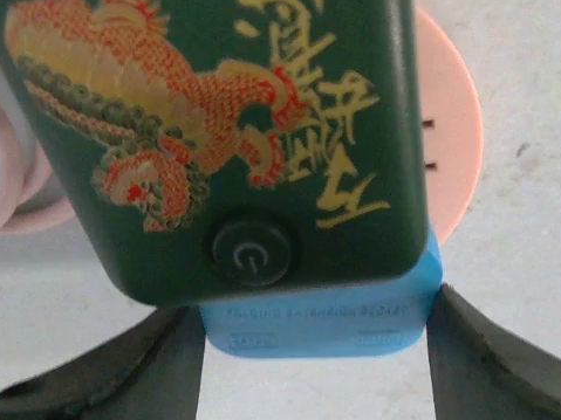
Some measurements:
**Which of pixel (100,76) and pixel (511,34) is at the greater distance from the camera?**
pixel (511,34)

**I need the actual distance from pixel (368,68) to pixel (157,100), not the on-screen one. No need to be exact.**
approx. 0.03 m

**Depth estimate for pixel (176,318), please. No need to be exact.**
approx. 0.11 m

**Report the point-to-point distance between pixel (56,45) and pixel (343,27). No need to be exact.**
approx. 0.04 m

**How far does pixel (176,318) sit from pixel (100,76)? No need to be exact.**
approx. 0.06 m

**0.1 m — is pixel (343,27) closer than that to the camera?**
yep

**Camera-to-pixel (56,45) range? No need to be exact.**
approx. 0.07 m

